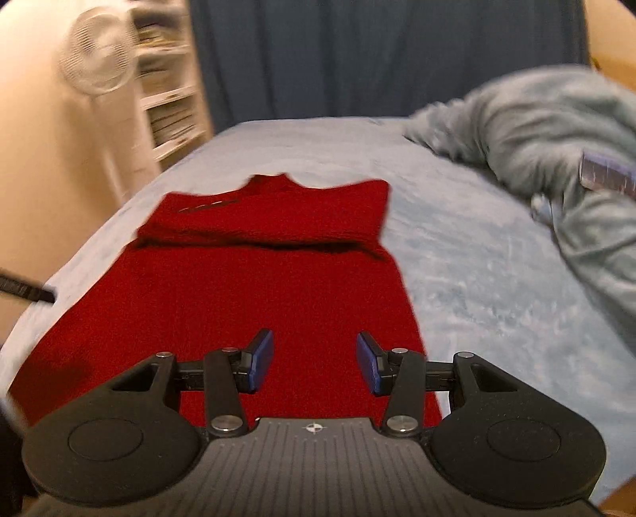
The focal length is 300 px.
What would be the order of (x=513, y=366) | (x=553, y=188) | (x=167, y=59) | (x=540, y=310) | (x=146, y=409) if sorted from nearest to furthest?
(x=146, y=409) < (x=513, y=366) < (x=540, y=310) < (x=553, y=188) < (x=167, y=59)

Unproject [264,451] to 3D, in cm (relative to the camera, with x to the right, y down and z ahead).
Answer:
(-1.0, 3.5, 4.9)

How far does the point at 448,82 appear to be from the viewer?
107.0 cm

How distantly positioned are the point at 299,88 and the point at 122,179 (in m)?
0.918

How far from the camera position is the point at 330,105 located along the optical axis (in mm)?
1275

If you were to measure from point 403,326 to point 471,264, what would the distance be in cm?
17.5

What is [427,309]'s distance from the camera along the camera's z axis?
338mm

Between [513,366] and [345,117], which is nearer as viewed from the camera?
[513,366]

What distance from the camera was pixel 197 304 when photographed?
35.8cm

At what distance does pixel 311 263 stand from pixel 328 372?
6.75 inches

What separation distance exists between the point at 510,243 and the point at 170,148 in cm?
129.1

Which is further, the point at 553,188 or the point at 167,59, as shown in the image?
the point at 167,59

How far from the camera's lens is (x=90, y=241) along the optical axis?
0.554m

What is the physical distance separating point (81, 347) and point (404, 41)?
148.8cm

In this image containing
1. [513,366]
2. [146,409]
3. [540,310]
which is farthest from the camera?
[540,310]

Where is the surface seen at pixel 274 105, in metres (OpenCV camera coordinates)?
(-0.198, -0.790, 1.290)

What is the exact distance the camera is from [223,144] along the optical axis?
41.70 inches

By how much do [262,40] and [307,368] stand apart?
140.4 cm

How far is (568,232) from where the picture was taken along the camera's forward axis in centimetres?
36.5

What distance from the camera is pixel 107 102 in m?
0.811

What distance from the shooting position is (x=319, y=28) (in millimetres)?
1012

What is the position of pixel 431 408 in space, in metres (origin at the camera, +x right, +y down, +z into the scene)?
(0.102, 0.123, 0.225)
